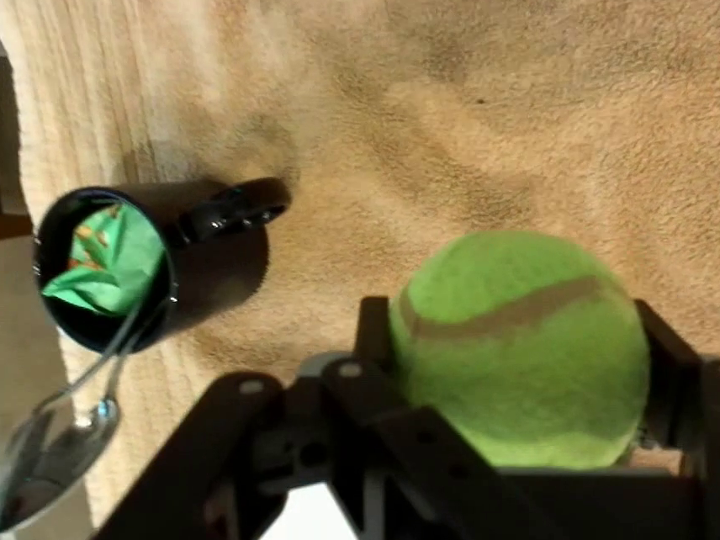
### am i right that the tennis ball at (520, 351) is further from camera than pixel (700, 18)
no

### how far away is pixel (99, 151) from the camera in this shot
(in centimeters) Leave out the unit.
40.2

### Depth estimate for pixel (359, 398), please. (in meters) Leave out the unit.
0.112

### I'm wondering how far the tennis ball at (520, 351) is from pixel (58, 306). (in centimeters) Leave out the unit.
26.1

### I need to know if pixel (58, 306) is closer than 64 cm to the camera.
yes

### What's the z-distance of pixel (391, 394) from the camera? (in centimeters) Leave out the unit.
11.3

